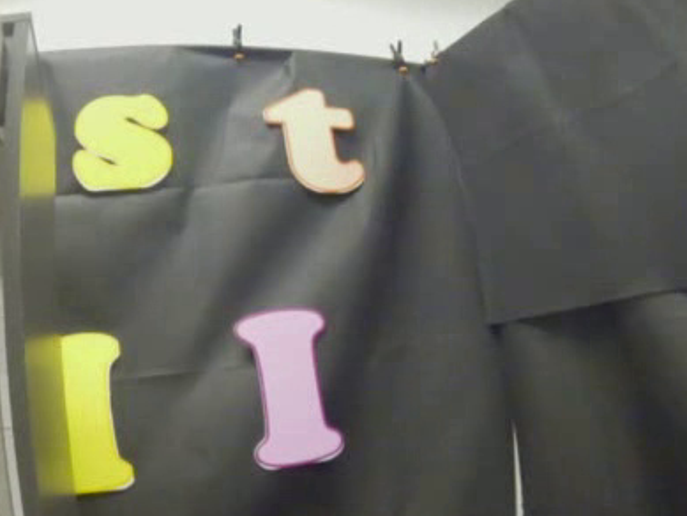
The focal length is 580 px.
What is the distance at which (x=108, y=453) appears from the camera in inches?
32.36

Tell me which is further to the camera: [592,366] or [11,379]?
[592,366]

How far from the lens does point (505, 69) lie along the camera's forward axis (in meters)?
1.10

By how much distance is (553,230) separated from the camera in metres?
1.00

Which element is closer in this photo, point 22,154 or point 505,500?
point 22,154

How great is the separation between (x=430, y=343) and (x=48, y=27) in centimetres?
116.9

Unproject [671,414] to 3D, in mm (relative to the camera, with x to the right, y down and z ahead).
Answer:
(539, 229, 763)

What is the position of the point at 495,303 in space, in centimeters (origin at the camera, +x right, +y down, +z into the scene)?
(30.4, 8.7, 110.1)

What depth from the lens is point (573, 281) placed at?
95.4cm

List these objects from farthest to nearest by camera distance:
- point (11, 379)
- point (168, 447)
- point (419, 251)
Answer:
point (419, 251) > point (168, 447) > point (11, 379)

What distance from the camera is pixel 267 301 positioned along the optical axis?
1018mm

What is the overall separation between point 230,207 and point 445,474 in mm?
700

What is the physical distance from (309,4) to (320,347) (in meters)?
1.04

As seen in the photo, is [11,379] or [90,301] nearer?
[11,379]

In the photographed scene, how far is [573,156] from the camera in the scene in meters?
0.96

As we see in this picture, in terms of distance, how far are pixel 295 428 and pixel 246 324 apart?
22.6 cm

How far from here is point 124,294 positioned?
0.95 meters

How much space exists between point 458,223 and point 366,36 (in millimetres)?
626

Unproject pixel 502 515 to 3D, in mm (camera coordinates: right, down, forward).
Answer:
(344, 541, 986)

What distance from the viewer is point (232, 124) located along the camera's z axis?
1.15m

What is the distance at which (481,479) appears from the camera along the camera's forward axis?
3.262 ft

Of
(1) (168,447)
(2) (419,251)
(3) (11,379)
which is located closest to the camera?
(3) (11,379)

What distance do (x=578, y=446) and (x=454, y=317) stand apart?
0.36m
